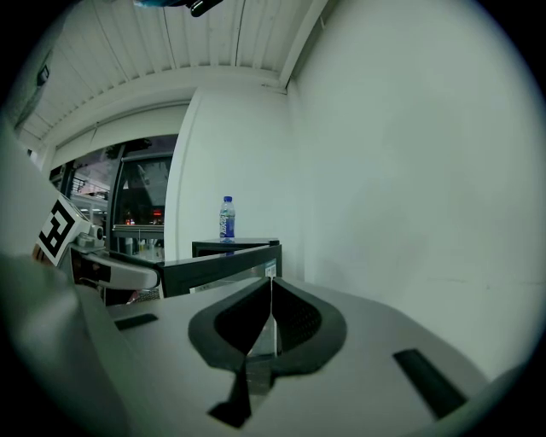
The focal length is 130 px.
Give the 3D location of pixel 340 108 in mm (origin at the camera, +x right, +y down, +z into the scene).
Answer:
(379, -604, 556)

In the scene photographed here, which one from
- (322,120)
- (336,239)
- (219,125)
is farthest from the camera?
(219,125)

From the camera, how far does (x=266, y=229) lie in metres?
0.94

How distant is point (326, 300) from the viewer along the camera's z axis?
6.3 cm

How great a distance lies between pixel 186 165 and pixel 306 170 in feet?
3.08

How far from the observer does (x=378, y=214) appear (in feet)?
1.39

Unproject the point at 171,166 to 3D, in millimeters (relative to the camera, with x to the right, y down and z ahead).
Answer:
(-796, -386, 814)

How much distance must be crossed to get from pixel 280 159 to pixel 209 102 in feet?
3.13

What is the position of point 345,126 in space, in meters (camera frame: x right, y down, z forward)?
(0.379, -0.467, 0.547)

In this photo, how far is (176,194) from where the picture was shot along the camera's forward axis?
806 millimetres

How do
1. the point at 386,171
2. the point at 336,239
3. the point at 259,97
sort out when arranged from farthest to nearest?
the point at 259,97, the point at 336,239, the point at 386,171

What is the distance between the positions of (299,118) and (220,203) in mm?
1025

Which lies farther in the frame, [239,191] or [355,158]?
[239,191]

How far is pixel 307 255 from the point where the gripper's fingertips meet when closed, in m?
0.83

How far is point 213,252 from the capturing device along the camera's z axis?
1.633 ft

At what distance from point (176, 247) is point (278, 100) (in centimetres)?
170.8

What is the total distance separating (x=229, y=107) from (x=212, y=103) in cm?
17.9

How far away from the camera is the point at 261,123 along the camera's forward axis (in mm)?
1046

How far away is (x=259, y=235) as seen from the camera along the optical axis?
3.034 feet

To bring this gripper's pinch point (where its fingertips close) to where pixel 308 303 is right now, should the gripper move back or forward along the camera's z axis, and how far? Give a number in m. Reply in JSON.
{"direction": "back", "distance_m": 0.045}

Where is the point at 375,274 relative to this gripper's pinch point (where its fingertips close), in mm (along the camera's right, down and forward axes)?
(414, 183, 303)

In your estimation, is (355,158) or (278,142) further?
(278,142)

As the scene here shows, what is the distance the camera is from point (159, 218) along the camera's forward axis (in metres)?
1.01

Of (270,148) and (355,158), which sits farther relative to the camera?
(270,148)

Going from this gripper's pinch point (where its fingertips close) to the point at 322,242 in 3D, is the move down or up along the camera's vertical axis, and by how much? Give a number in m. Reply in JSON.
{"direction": "down", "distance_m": 0.120}

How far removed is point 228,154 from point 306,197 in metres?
0.70

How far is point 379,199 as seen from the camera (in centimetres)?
41.7
